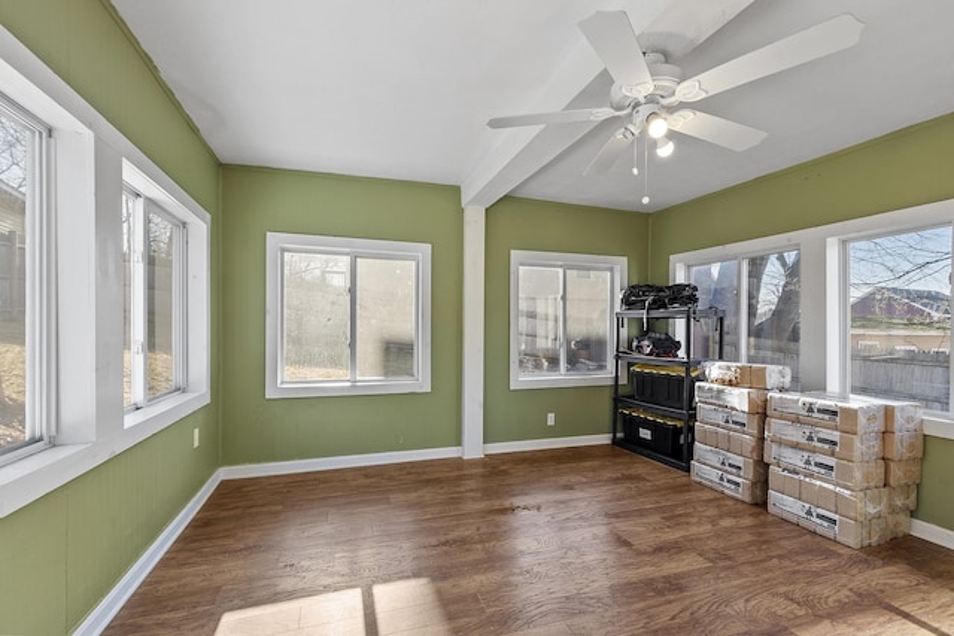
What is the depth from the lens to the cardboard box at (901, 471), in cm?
265.6
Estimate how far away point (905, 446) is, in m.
2.644
